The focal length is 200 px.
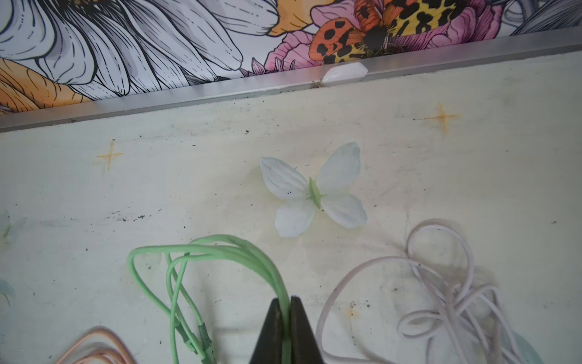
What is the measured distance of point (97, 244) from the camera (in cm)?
22.8

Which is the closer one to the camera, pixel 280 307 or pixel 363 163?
pixel 280 307

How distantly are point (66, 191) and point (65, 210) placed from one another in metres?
0.023

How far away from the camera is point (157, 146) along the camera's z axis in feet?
0.806

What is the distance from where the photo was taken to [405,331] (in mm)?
170

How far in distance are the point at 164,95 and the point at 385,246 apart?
0.320 meters

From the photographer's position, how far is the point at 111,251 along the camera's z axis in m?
0.224

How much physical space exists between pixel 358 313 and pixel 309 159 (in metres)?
0.142

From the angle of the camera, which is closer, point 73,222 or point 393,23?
point 393,23

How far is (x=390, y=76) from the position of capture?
22.8 cm

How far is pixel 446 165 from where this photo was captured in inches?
7.69

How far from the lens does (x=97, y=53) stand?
0.760ft

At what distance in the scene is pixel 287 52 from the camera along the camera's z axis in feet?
0.794

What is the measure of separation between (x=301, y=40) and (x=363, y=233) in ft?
0.678

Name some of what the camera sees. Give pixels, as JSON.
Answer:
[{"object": "green cable", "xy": [252, 252]}]

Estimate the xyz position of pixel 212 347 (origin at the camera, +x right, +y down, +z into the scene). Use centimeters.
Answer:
(-6.7, 13.3, 18.7)

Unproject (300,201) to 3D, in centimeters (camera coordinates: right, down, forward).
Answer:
(1.6, 0.9, 20.7)

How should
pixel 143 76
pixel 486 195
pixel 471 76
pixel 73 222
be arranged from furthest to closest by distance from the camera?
pixel 143 76, pixel 73 222, pixel 471 76, pixel 486 195
